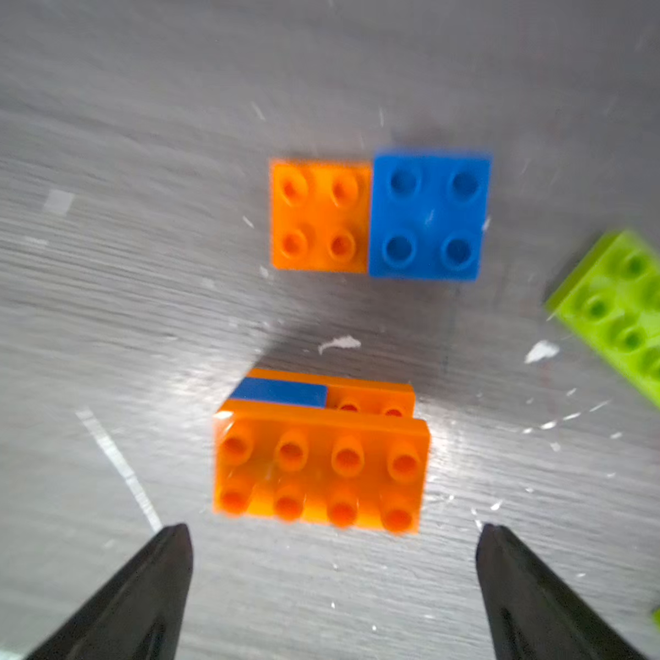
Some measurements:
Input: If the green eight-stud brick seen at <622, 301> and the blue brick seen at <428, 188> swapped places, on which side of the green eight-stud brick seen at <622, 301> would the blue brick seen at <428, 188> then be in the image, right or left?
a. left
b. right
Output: b
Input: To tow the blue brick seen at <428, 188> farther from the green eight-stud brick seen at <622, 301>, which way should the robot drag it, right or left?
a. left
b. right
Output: a
